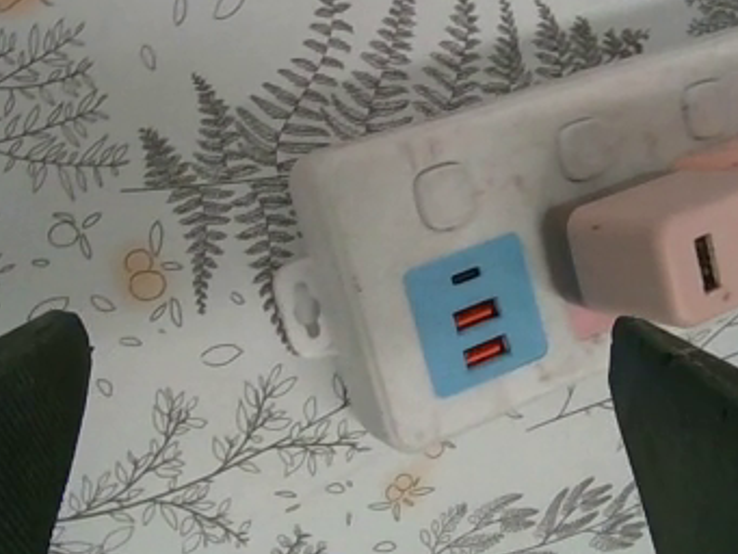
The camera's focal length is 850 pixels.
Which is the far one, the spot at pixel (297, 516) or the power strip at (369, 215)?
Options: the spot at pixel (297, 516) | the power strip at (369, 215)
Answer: the spot at pixel (297, 516)
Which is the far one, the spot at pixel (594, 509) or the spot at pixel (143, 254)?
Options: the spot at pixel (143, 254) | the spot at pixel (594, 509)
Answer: the spot at pixel (594, 509)
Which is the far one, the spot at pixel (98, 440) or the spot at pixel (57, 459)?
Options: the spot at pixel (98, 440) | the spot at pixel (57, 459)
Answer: the spot at pixel (98, 440)
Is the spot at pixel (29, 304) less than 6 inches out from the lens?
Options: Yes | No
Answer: No
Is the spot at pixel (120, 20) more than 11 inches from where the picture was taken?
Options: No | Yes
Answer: No
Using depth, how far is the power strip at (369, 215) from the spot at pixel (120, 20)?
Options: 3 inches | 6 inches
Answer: 3 inches
